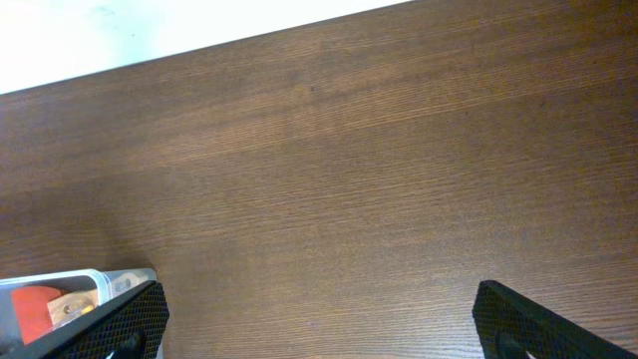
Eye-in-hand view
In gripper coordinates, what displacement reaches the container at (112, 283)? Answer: 209 mm to the left, 162 mm down, 179 mm forward.
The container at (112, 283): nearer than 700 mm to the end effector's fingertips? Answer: Yes.
